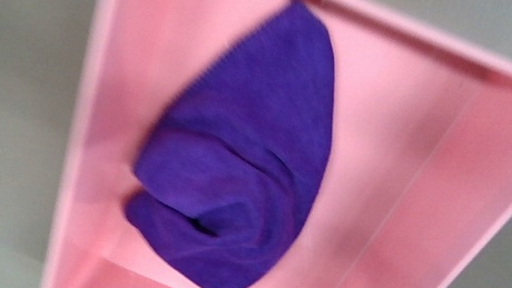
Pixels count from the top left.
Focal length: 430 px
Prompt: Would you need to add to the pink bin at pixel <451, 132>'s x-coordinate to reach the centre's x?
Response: No

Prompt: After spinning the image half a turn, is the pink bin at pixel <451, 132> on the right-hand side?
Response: No

